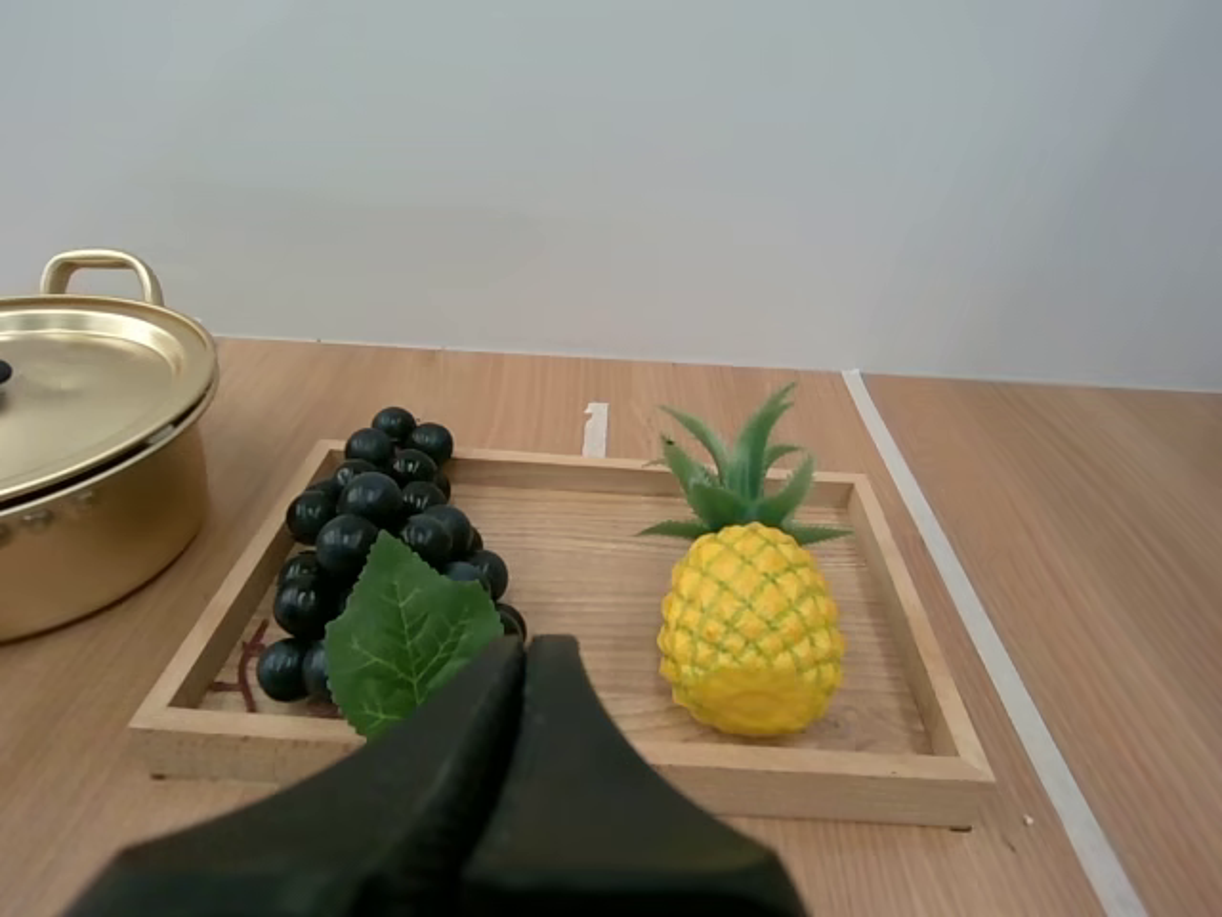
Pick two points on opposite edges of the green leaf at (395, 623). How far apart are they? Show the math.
True size ≈ 4.5 cm
Opposite edges: (326, 682), (450, 577)
Apparent size = √((450 - 326)² + (682 - 577)²) = 162 px
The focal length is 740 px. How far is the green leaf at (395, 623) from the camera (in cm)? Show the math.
Depth = focal length × true size / apparent size = 740 × 4.5 / 162 = 20.6 cm
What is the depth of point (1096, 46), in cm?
38.0
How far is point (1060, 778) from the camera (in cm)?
24.9
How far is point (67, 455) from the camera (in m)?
0.251
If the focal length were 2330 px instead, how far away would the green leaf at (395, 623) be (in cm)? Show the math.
Depth = focal length × true size / apparent size = 2330 × 4.5 / 162 = 64.7 cm
